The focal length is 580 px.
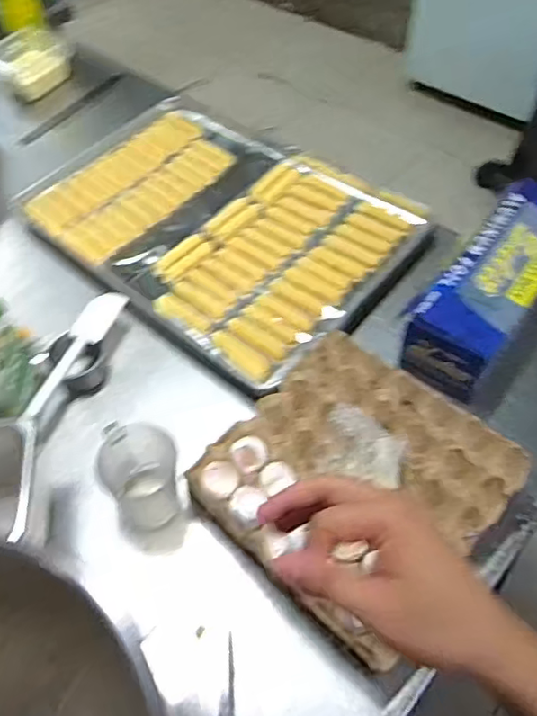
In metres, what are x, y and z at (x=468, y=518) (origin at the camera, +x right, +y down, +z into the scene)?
(0.214, 0.171, 0.677)

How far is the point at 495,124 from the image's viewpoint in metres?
2.170

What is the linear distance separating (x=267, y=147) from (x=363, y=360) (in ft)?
1.752

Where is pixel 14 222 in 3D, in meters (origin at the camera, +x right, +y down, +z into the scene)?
(-0.470, -0.251, 1.015)

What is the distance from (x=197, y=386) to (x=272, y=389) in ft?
0.444

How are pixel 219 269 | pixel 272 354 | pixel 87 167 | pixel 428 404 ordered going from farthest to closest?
pixel 87 167 → pixel 219 269 → pixel 272 354 → pixel 428 404

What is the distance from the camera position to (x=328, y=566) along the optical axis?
350 millimetres

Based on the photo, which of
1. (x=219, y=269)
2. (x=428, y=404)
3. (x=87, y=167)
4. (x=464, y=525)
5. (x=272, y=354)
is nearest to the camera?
(x=464, y=525)

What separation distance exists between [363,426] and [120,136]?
2.736ft

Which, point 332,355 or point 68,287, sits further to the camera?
point 68,287

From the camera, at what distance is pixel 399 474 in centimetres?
68.3

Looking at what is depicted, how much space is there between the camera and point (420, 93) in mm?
2408

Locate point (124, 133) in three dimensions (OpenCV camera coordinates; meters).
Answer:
(-0.309, -0.482, 1.179)

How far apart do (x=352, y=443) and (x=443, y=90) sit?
81.43 inches

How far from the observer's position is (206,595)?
696mm

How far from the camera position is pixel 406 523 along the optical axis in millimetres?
343

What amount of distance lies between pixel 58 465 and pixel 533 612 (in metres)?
1.289

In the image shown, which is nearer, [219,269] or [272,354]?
[272,354]

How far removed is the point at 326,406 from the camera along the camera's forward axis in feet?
2.414

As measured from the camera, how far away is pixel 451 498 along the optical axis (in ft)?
2.198

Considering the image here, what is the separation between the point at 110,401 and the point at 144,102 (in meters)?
0.751

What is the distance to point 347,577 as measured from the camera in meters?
0.346

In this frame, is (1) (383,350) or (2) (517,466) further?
(1) (383,350)
